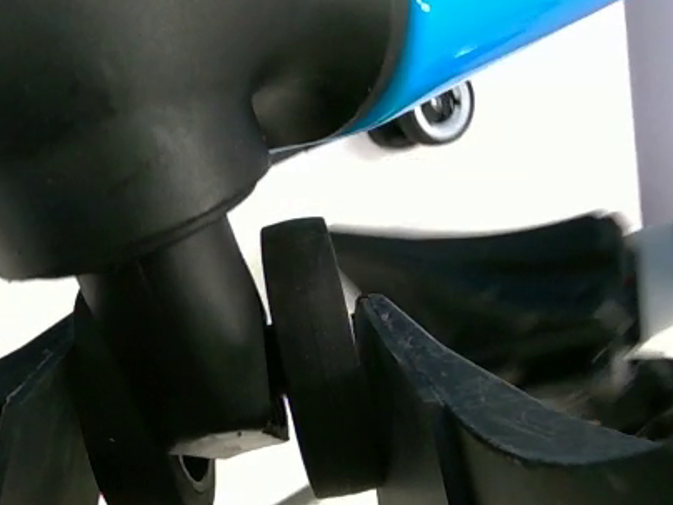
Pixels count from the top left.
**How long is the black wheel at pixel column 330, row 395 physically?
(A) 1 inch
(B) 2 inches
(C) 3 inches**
B

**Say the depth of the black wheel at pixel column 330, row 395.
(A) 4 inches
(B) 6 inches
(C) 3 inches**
A

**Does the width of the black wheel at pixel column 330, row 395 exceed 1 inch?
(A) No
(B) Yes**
A

